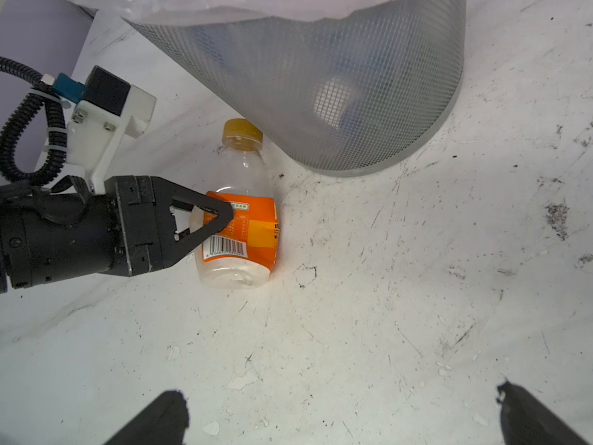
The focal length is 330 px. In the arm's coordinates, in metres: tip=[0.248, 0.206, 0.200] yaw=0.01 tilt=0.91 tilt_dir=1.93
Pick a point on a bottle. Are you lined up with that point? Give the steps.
Bottle: at (237, 254)
Going straight down, the gripper lands at: (431, 370)
Gap right in the image ≈ -0.157 m
Gap up in the image ≈ 0.092 m
Image right, in the arm's axes = (cos(yaw), sin(yaw)) = (cos(0.01), sin(0.01)) = (1.000, 0.010)
Image up, in the arm's axes = (-sin(yaw), cos(yaw)) = (-0.010, 1.000)
Move = gap right × image right + gap up × image up = -0.157 × (1.000, 0.010) + 0.092 × (-0.010, 1.000) = (-0.158, 0.090) m
New position = tip + move = (0.248, 0.206) + (-0.158, 0.090) = (0.090, 0.296) m
Length of the move = √((-0.158)² + 0.090²) = 0.182 m
Lined up (within 0.02 m)? 0.182 ≥ 0.02, so no
